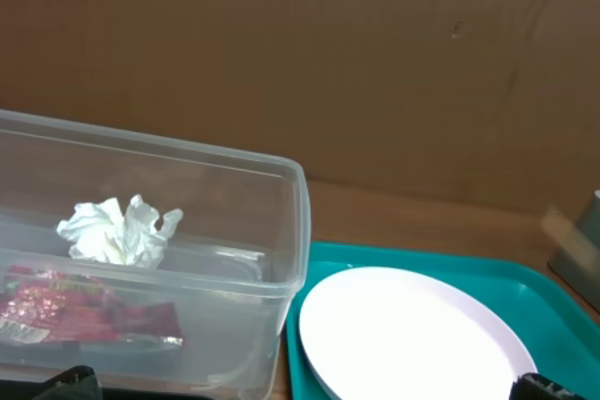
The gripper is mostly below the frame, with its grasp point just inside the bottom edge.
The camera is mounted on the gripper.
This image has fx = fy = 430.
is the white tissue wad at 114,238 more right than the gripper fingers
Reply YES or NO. NO
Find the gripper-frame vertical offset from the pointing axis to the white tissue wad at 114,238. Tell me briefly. Move the gripper 2.8 in down.
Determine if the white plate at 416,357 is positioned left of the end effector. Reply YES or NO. NO
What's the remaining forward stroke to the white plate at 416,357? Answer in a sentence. In the gripper's forward direction, the gap from the tips to the white plate at 416,357 measures 7.5 in.
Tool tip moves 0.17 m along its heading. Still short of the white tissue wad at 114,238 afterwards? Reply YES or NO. YES
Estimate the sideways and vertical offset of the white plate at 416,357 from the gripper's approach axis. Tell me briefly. The gripper should go 3.4 in right and 6.3 in down.
